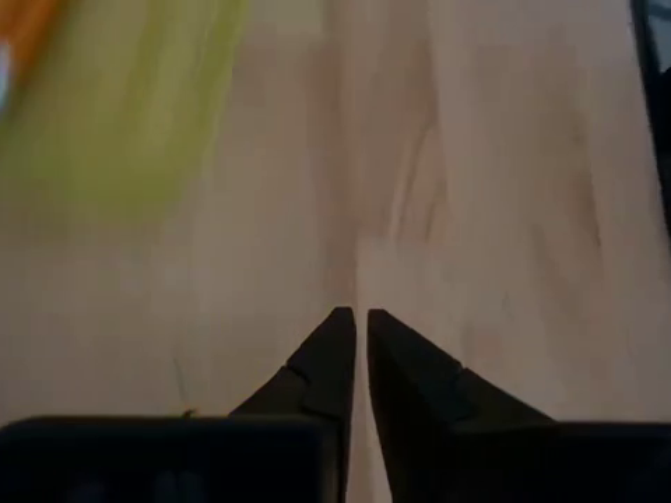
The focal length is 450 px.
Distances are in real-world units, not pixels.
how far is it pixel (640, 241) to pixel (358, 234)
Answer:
about 17.4 cm
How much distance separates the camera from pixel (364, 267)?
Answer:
about 17.4 cm
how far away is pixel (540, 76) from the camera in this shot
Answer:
about 23.7 cm
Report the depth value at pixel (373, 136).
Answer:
about 18.7 cm
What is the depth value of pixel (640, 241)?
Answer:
about 24.9 cm
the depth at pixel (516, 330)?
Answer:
about 20.1 cm
